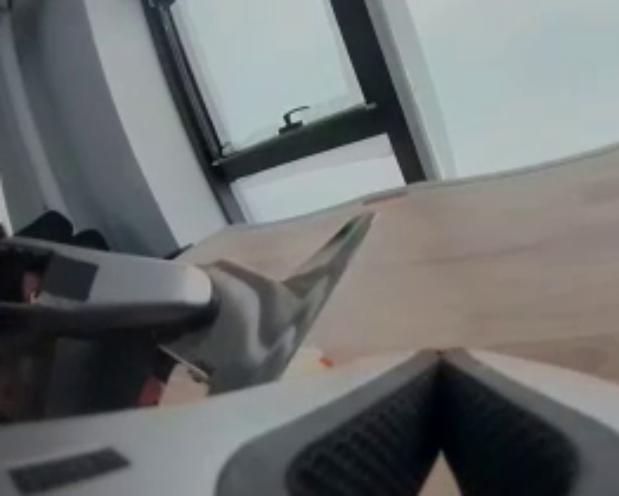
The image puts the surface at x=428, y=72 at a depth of nine hundred twenty-five millimetres.
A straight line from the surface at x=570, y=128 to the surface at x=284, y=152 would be nine hundred eighty-one millimetres long.
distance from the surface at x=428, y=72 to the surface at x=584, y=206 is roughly seven hundred thirty-five millimetres
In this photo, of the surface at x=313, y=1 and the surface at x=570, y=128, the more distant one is the surface at x=313, y=1.
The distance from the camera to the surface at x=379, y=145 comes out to one thousand ninety-six millimetres.
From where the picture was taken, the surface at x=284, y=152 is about one thousand three hundred eighteen millimetres away.
